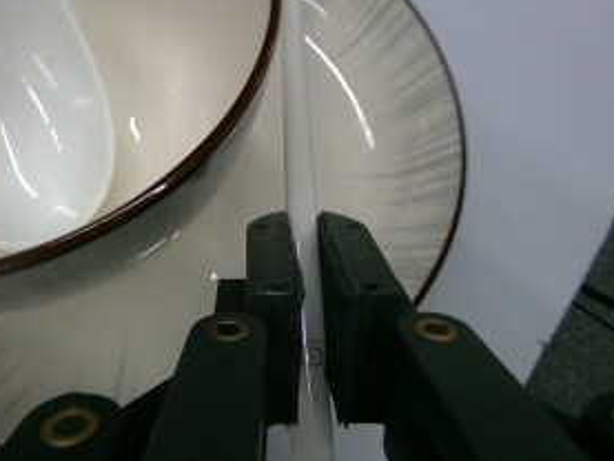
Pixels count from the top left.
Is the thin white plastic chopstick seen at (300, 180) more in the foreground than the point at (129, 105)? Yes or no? Yes
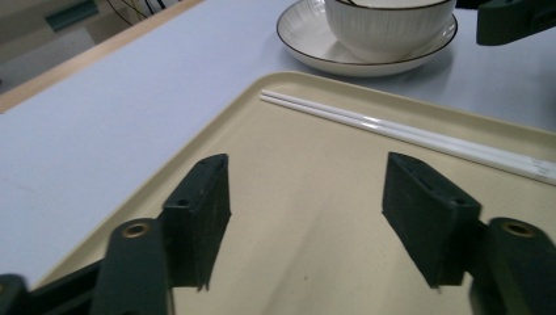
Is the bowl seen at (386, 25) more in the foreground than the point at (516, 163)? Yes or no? No
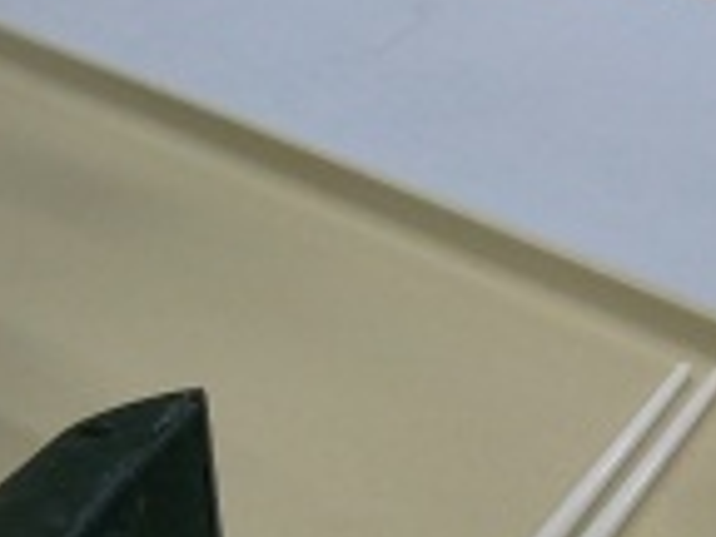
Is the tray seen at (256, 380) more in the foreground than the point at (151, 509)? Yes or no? No
